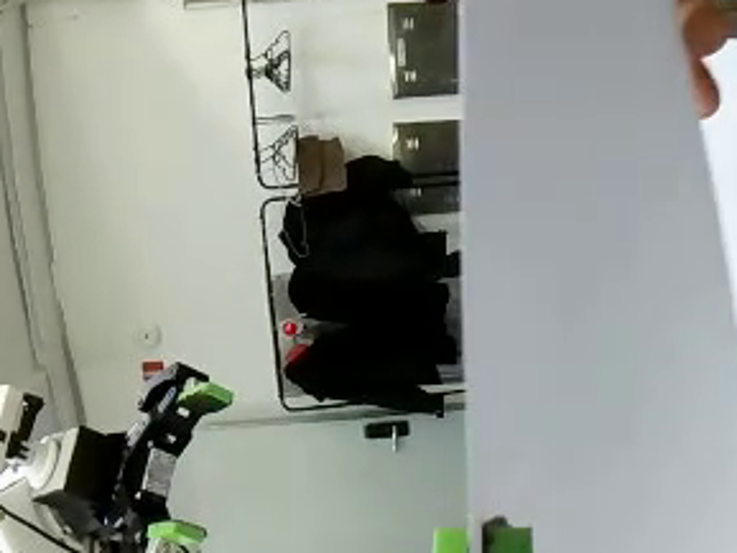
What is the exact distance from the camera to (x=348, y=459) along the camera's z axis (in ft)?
14.840

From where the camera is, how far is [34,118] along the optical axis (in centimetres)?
407.8

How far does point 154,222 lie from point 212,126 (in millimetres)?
528

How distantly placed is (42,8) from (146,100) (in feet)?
2.220

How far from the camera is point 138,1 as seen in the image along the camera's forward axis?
3956 millimetres

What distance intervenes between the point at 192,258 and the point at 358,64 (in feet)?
3.836

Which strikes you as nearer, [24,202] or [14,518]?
[14,518]

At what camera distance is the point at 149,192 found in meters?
4.171

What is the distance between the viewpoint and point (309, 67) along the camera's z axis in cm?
401.4

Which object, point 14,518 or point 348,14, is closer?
point 14,518

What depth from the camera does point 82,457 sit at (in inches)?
24.39

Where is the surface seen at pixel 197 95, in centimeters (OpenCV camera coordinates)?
(-77.8, -81.1, 405.8)

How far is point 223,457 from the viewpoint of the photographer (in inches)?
178.72

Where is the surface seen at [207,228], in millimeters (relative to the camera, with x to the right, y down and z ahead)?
(-744, -224, 4212)

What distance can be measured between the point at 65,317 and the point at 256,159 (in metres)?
1.223

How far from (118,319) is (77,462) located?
3.848 metres

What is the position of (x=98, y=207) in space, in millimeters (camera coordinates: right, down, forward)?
(-1270, -324, 4192)

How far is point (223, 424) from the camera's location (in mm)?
4493

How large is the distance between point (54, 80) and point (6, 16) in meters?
0.399

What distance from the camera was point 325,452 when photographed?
4516mm
